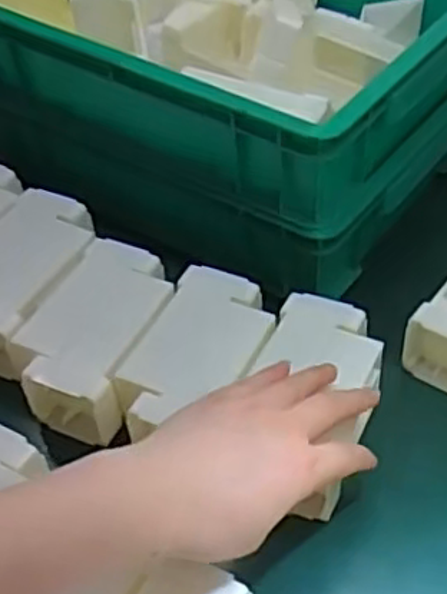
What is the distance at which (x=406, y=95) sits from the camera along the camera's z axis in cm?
55.7

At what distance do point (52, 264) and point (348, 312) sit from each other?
0.203 meters

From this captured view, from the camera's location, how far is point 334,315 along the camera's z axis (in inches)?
20.97

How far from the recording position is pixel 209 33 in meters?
0.622

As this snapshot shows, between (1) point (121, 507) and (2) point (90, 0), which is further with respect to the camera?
(2) point (90, 0)

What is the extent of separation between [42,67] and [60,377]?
23.6 cm

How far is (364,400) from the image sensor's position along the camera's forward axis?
1.561 feet

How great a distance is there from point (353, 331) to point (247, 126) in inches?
5.57

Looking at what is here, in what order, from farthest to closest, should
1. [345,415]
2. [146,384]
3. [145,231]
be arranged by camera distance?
1. [145,231]
2. [146,384]
3. [345,415]

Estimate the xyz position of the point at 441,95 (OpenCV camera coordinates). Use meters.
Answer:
(0.158, -0.146, 0.617)

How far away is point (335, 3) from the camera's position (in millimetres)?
724

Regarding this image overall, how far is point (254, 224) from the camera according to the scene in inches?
23.58

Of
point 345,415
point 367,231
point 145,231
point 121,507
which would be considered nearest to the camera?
point 121,507

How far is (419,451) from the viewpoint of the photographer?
51.2 cm

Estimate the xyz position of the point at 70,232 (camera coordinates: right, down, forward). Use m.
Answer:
(-0.106, -0.044, 0.609)

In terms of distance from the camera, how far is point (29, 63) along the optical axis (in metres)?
0.631

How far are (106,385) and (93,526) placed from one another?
0.597 ft

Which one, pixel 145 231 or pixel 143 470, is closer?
pixel 143 470

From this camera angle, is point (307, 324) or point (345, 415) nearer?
point (345, 415)

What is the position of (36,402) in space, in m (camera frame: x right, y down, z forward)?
(-0.117, 0.067, 0.539)

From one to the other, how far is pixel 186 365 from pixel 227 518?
0.547 ft

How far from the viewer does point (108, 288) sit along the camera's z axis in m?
0.566

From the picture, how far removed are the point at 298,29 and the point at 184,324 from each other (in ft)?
0.656
